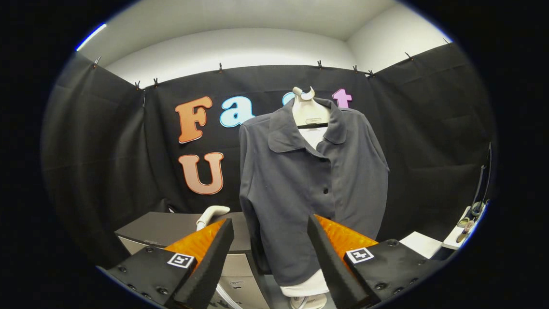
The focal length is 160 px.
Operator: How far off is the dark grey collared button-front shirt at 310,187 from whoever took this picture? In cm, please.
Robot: Approximately 41.5 cm.
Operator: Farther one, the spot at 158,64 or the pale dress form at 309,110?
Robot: The spot at 158,64.
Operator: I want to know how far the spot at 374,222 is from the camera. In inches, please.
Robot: Approximately 15.9 in.
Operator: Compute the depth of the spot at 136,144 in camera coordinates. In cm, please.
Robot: Approximately 84.9 cm.
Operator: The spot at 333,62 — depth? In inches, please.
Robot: Approximately 53.0 in.
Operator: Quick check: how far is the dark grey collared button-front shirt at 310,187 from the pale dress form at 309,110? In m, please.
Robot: Approximately 0.262 m.
